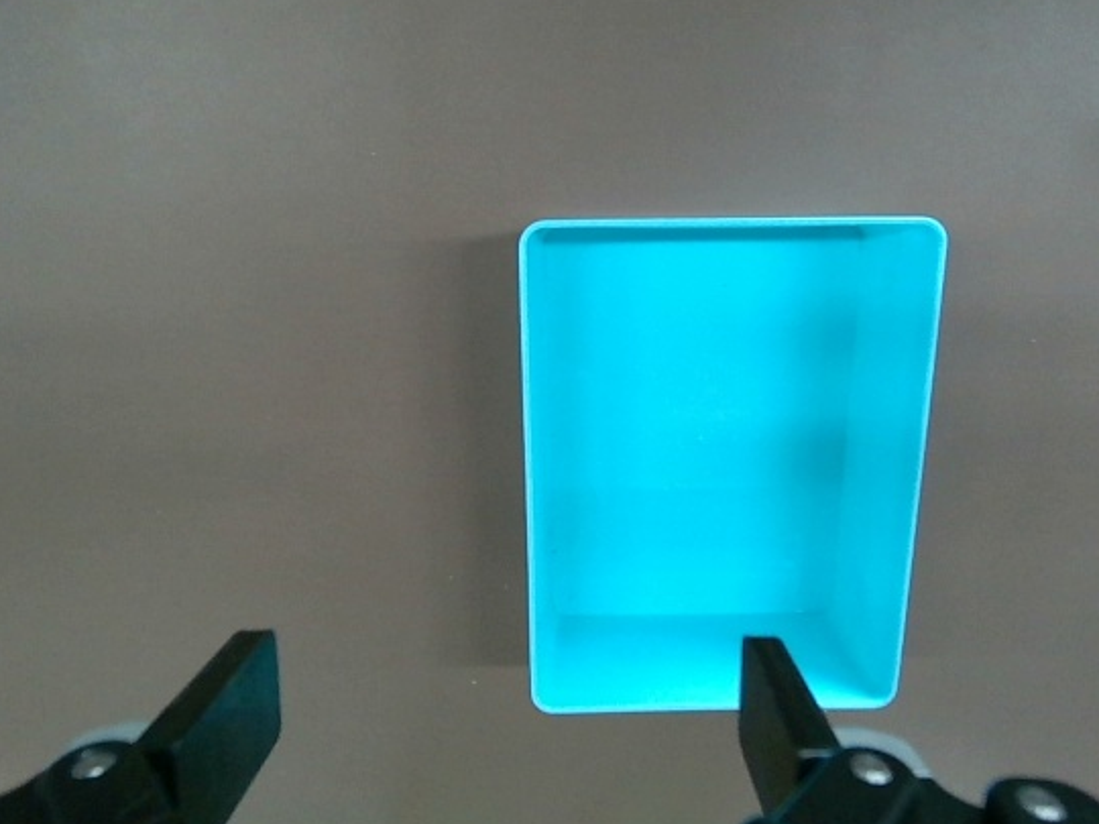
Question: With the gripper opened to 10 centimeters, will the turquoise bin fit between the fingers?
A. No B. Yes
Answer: A. No

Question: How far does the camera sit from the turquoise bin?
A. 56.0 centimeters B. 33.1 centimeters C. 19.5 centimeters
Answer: A. 56.0 centimeters

